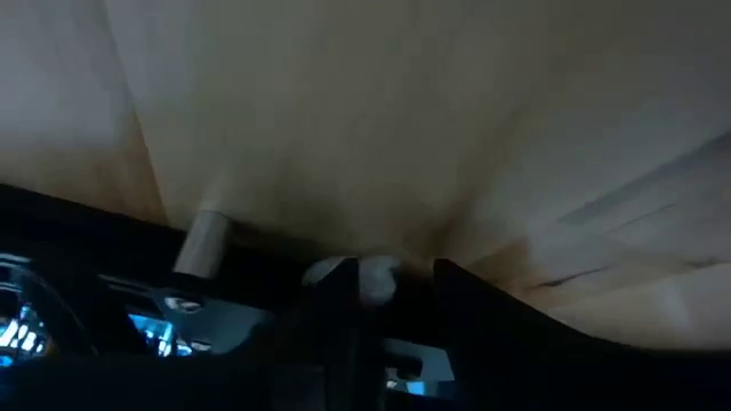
In this picture, how far from the camera is the surface at x=549, y=284?
(A) 15 millimeters
(B) 122 millimeters
(C) 60 millimeters
(D) 30 millimeters
(B) 122 millimeters
The surface at x=380, y=136 nearer to the lens than the surface at x=490, y=233?
(A) Yes
(B) No
(A) Yes
Say whether the surface at x=609, y=292 sits closer to the lens than the surface at x=457, y=277 does.
(A) Yes
(B) No
(B) No
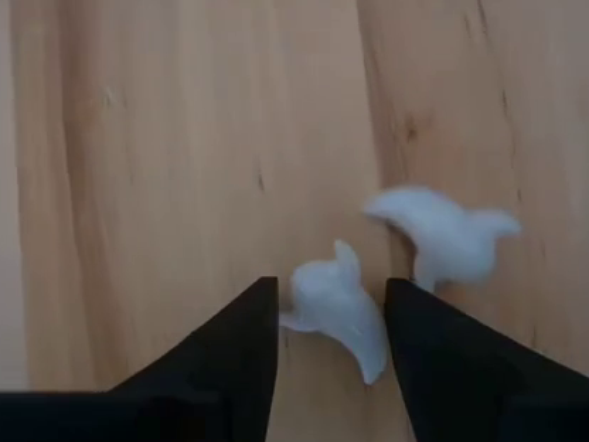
In this picture, how far from the camera is the surface at x=411, y=183?
(A) 183 millimeters
(B) 294 millimeters
(C) 114 millimeters
(C) 114 millimeters
Say whether the surface at x=357, y=361 sits closer to the lens than the surface at x=503, y=373 does.
(A) Yes
(B) No
(B) No
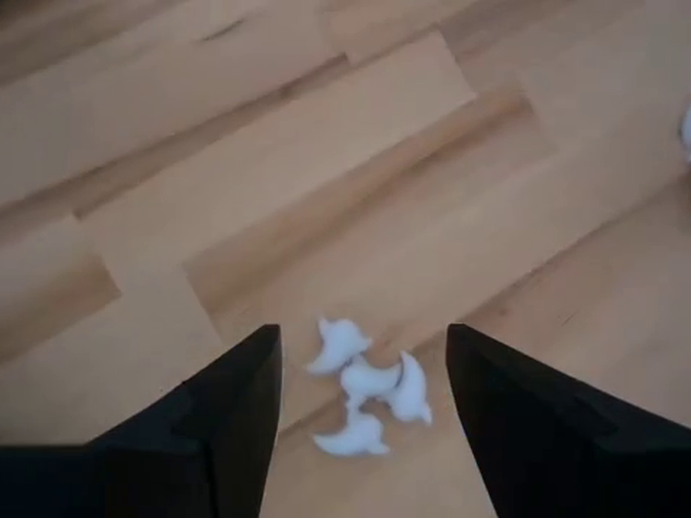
In this picture, how far from the camera is the surface at x=511, y=30?
(A) 163 millimeters
(B) 406 millimeters
(C) 257 millimeters
(D) 641 millimeters
(C) 257 millimeters
